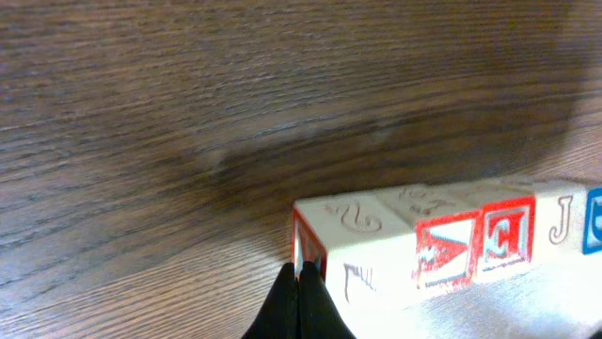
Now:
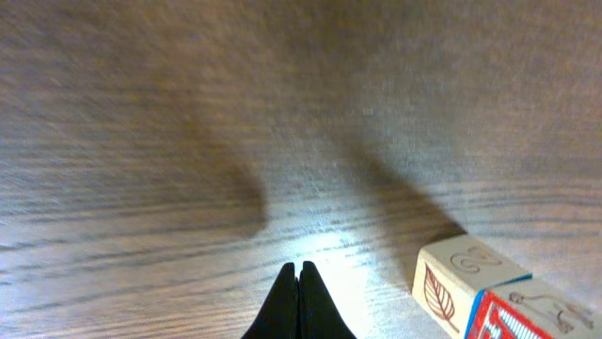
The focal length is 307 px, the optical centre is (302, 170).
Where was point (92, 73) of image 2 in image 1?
out of view
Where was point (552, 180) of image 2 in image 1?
[449, 84]
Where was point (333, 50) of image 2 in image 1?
out of view
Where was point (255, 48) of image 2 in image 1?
out of view
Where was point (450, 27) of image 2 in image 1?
out of view
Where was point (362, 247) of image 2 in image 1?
[190, 218]
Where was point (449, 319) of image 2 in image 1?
hidden
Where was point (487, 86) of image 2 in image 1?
out of view
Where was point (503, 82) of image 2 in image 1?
out of view
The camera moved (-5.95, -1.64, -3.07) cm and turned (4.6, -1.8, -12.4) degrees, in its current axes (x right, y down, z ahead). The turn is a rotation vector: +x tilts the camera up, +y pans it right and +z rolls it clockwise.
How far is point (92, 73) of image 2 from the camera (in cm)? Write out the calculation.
Same point in image 1: out of view, so can't triangulate
Depth ≈ 7.4 cm
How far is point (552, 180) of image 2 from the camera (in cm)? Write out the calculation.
Same point in image 1: (449, 84)
Lens distortion: small
Corrected for the turn = (449, 84) rotated by (-4.6, 1.8, 12.4) degrees = (471, 143)
Parallax in x = 471 - 552 = -81 px
Pixels from centre = 471 - 302 = 169 px
Depth = (focal length · move right - pixels from centre · move ahead) / parallax = (307 · (-5.95) - 169 · (-3.07)) / (-81) = (-1826.65 - (-518.83)) / (-81) = -1307.82 / (-81) = 16.1 cm
